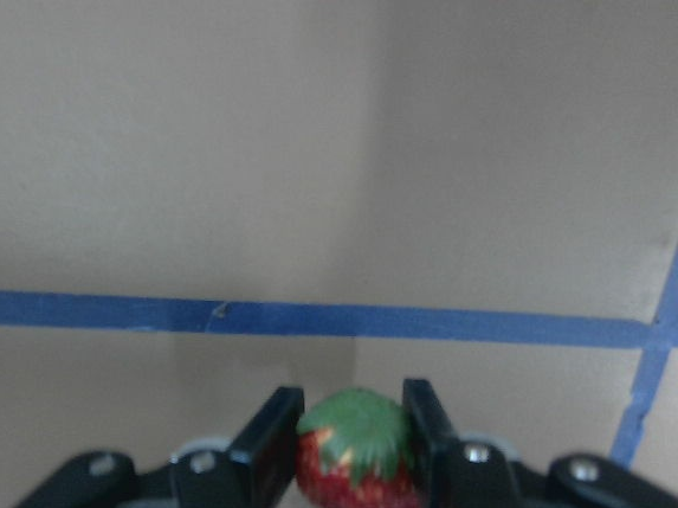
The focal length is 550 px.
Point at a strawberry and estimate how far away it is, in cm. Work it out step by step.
Location: (353, 455)
Opposite edges: (297, 455), (411, 455)
Span in pixels = 411 - 297 = 114 px
Real span: about 2.9 cm
Depth = focal length * real span / span in pixels = 550 * 2.9 / 114 = 14.0 cm
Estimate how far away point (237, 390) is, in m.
0.161
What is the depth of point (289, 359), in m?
0.160
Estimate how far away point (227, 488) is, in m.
0.098
